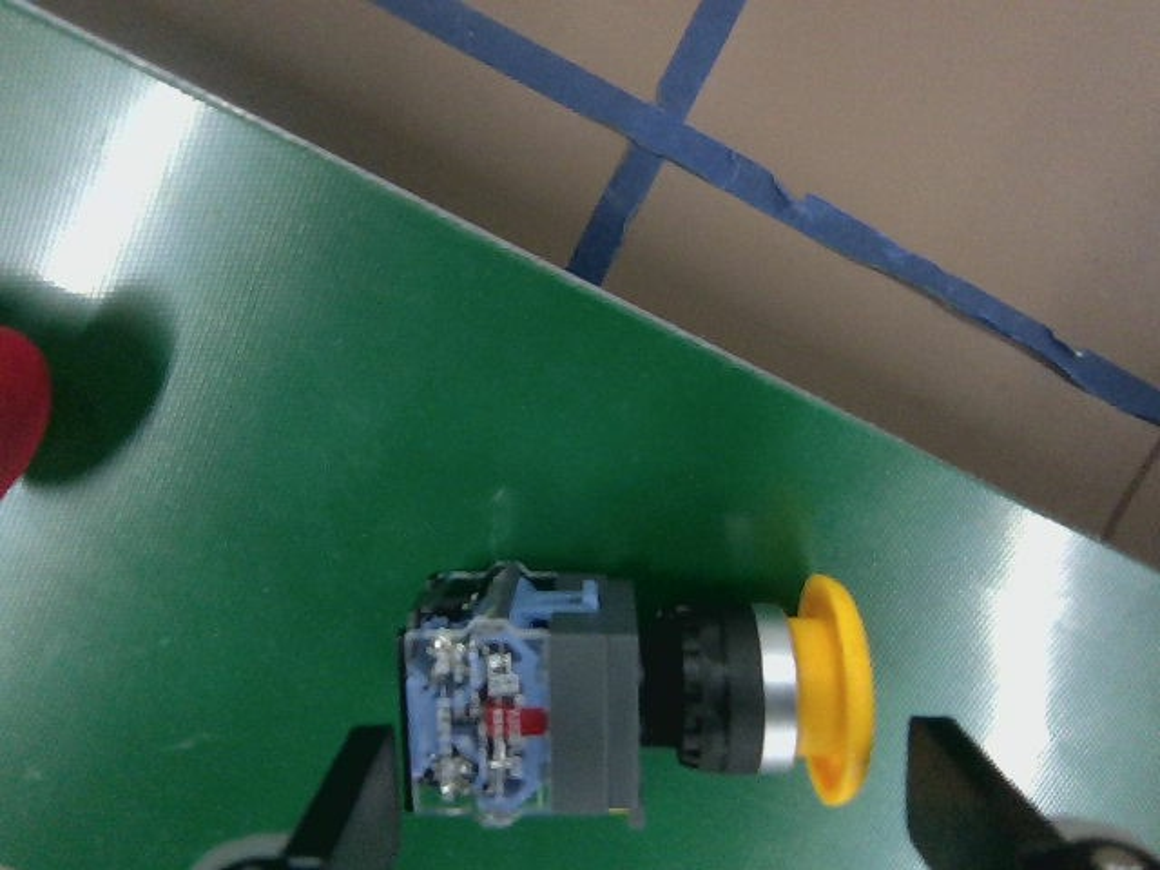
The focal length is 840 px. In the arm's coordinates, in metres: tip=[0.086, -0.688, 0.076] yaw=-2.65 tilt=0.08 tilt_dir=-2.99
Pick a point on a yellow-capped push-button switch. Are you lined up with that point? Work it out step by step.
Yellow-capped push-button switch: pixel (615, 698)
Going straight down, the gripper lands at: (645, 738)
Error right in the image ≈ -0.008 m
Error up in the image ≈ 0.020 m
Image right, in the arm's axes = (cos(yaw), sin(yaw)) = (cos(-2.65), sin(-2.65)) = (-0.882, -0.472)
Image up, in the arm's axes = (-sin(yaw), cos(yaw)) = (0.472, -0.882)
Move = error right · image right + error up · image up = -0.008 · (-0.882, -0.472) + 0.020 · (0.472, -0.882) = (0.016, -0.014) m
New position = tip + move = (0.086, -0.688) + (0.016, -0.014) = (0.102, -0.702) m
Length of the move = √(0.016² + (-0.014)²) = 0.021 m
Lined up (within 0.02 m)? 0.021 ≥ 0.02, so no
